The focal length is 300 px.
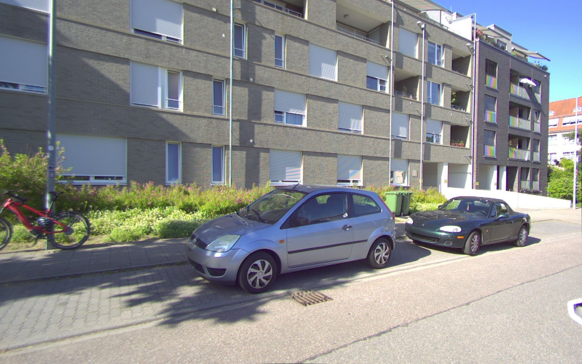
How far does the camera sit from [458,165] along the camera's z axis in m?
25.8

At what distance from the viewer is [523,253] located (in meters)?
6.76

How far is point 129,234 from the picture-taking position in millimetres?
7094

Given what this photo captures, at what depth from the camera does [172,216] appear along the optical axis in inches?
326

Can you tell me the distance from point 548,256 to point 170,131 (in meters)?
13.2

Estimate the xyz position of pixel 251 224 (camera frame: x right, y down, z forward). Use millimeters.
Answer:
(-603, 554, 4286)

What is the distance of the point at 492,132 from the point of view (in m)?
26.9

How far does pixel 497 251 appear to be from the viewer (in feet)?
22.6

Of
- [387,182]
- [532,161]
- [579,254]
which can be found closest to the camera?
[579,254]

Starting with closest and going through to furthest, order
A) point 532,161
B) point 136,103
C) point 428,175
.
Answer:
point 136,103 < point 428,175 < point 532,161

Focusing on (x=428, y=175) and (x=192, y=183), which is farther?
(x=428, y=175)

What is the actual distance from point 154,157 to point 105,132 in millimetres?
1936

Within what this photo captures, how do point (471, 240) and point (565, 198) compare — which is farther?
point (565, 198)

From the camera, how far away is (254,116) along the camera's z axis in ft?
49.5

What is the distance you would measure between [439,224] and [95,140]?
12.4 m

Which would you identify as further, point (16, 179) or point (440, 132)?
point (440, 132)

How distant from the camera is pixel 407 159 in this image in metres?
21.4

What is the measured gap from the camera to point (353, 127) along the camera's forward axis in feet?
61.7

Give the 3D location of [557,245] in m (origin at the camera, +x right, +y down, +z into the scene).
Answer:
(6.89, 1.53, 7.76)

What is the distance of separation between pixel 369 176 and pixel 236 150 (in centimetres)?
918

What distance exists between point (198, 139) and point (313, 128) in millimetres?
6488

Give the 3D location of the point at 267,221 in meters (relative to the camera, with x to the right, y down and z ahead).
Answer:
(-0.38, 0.53, 4.35)

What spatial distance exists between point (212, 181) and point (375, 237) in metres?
9.16
